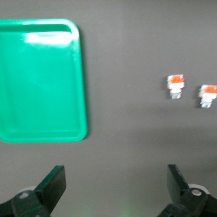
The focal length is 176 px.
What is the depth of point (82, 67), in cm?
48.8
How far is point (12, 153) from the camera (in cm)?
55.6
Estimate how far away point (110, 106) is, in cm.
51.9
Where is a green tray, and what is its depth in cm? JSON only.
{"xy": [36, 81], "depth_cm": 49.6}
